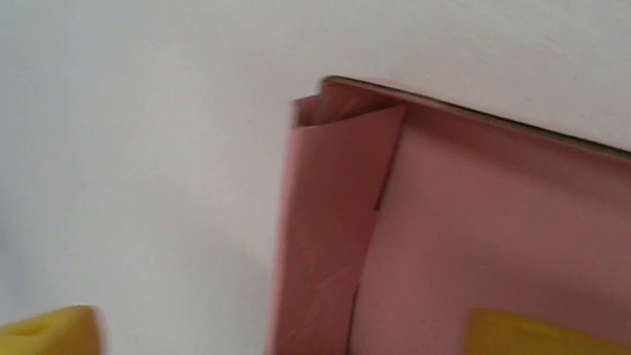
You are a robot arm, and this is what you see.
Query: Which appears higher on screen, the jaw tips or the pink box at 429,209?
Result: the pink box at 429,209
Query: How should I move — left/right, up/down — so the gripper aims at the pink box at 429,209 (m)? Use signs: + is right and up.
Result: +0.038, +0.004
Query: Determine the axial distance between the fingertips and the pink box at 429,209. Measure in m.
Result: 0.040
